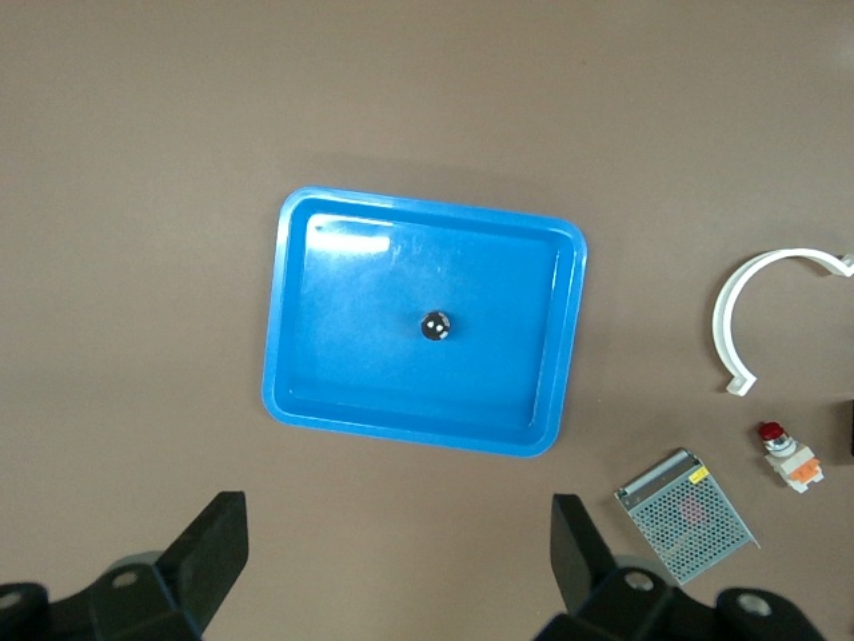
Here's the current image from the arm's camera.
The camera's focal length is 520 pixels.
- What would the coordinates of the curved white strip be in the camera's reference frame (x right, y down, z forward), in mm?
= (350, 62, 577)
